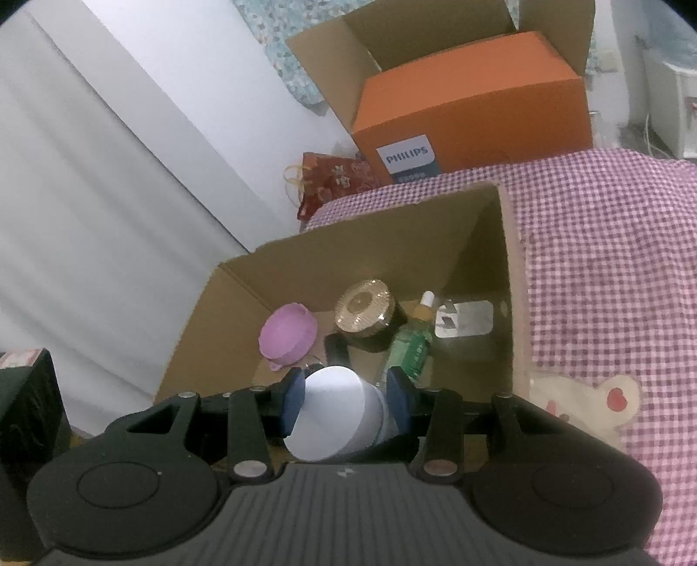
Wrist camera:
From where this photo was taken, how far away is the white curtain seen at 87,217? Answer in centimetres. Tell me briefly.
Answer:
The camera is separated from the white curtain seen at 87,217 by 77.3 cm.
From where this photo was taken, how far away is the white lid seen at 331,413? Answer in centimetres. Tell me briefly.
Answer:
The camera is separated from the white lid seen at 331,413 by 11.7 cm.
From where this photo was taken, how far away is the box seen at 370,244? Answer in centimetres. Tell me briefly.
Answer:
The camera is separated from the box seen at 370,244 by 25.2 cm.
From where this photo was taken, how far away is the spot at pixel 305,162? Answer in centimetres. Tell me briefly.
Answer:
The camera is separated from the spot at pixel 305,162 by 106.2 cm.
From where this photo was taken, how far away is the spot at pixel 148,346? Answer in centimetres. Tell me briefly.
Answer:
The camera is separated from the spot at pixel 148,346 by 97.7 cm.
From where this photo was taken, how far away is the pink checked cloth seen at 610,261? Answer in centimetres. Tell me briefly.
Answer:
The camera is separated from the pink checked cloth seen at 610,261 by 21.0 cm.
